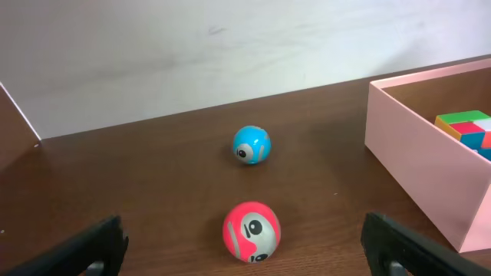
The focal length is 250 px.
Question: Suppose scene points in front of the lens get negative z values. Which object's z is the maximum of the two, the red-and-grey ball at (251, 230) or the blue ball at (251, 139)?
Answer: the red-and-grey ball

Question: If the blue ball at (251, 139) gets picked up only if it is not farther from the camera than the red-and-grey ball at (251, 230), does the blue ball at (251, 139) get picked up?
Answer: no

